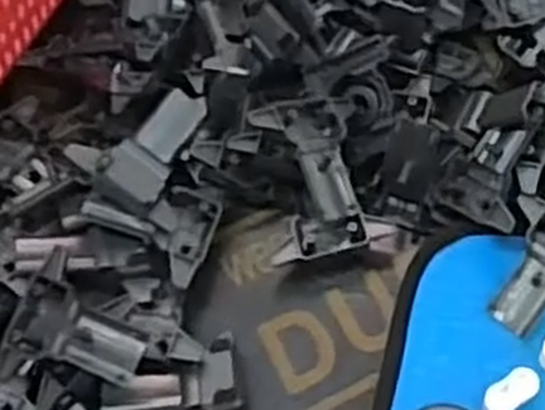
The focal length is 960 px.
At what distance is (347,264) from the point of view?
464 millimetres

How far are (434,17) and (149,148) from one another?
0.530 feet

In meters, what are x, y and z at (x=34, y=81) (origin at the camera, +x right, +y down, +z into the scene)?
(-0.122, -0.065, 0.522)

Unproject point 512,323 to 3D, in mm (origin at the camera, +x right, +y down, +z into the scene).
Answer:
(111, 55, 437)

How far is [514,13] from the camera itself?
1.656 feet

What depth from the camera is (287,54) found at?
0.49 metres

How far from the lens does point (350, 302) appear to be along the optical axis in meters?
0.46

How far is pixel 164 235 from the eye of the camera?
1.494 feet

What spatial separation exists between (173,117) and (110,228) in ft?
0.19

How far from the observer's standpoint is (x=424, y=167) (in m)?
0.44

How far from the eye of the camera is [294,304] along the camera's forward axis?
0.47 m

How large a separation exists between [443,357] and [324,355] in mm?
54

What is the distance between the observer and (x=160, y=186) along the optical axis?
0.45 meters

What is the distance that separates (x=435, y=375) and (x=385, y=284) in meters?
0.05

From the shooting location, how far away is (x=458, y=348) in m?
0.44

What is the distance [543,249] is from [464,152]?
61 mm

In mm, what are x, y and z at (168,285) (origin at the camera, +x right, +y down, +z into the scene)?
(-46, 36, 445)

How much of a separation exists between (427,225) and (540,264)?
0.06m
